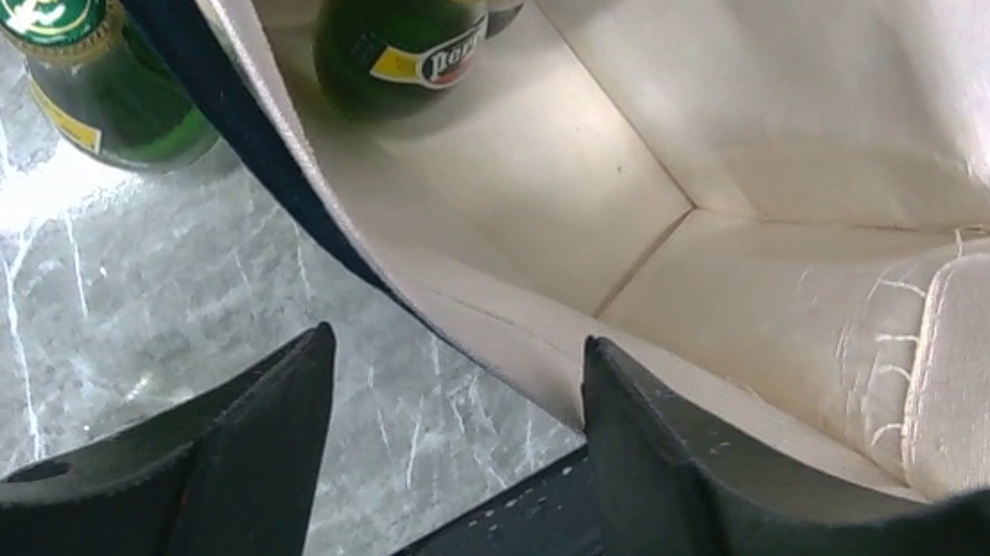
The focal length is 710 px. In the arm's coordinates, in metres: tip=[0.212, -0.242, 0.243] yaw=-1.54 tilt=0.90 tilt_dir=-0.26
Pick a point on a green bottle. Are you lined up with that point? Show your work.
Green bottle: pixel (402, 17)
Going straight down, the gripper lands at: (457, 347)
Error right in the image ≈ 0.008 m (as if seen from straight overhead; perspective puts the point's pixel left of the landing spot)
Error up in the image ≈ 0.097 m
Image right, in the arm's axes = (cos(yaw), sin(yaw)) = (cos(-1.54), sin(-1.54)) = (0.031, -1.000)
Image up, in the arm's axes = (-sin(yaw), cos(yaw)) = (1.000, 0.031)
Move = error right × image right + error up × image up = 0.008 × (0.031, -1.000) + 0.097 × (1.000, 0.031) = (0.097, -0.005) m
Goal = tip + move = (0.212, -0.242) + (0.097, -0.005) = (0.309, -0.247) m
Distance to move = √(0.097² + (-0.005)²) = 0.097 m
Lined up (within 0.02 m)? 0.097 ≥ 0.02, so no
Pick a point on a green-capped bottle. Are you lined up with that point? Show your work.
Green-capped bottle: pixel (112, 97)
Going straight down, the gripper lands at: (457, 347)
Error right in the image ≈ -0.080 m
Error up in the image ≈ 0.064 m
Image right, in the arm's axes = (cos(yaw), sin(yaw)) = (cos(-1.54), sin(-1.54)) = (0.031, -1.000)
Image up, in the arm's axes = (-sin(yaw), cos(yaw)) = (1.000, 0.031)
Move = error right × image right + error up × image up = -0.080 × (0.031, -1.000) + 0.064 × (1.000, 0.031) = (0.062, 0.082) m
Goal = tip + move = (0.212, -0.242) + (0.062, 0.082) = (0.274, -0.160) m
Distance to move = √(0.062² + 0.082²) = 0.103 m
Lined up (within 0.02 m)? 0.103 ≥ 0.02, so no
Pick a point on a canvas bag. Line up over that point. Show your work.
Canvas bag: pixel (757, 156)
Going straight down, the gripper lands at: (457, 347)
Error right in the image ≈ 0.201 m
Error up in the image ≈ 0.065 m
Image right, in the arm's axes = (cos(yaw), sin(yaw)) = (cos(-1.54), sin(-1.54)) = (0.031, -1.000)
Image up, in the arm's axes = (-sin(yaw), cos(yaw)) = (1.000, 0.031)
Move = error right × image right + error up × image up = 0.201 × (0.031, -1.000) + 0.065 × (1.000, 0.031) = (0.071, -0.199) m
Goal = tip + move = (0.212, -0.242) + (0.071, -0.199) = (0.283, -0.441) m
Distance to move = √(0.071² + (-0.199)²) = 0.211 m
Lined up before the move (within 0.02 m)? 0.211 ≥ 0.02, so no
